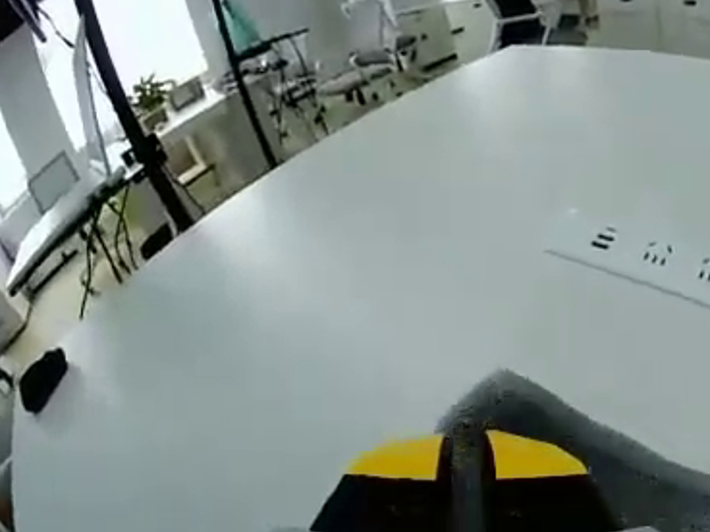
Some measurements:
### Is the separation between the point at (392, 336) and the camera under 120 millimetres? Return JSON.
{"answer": false}

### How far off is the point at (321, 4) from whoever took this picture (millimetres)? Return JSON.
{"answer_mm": 4091}

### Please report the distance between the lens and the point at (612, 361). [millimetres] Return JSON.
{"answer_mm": 183}

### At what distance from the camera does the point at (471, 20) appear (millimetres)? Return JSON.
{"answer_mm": 2933}

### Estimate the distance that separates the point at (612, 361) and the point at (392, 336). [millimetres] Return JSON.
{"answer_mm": 138}

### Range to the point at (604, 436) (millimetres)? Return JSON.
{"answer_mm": 141}

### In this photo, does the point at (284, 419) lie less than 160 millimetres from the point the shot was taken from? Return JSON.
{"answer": false}

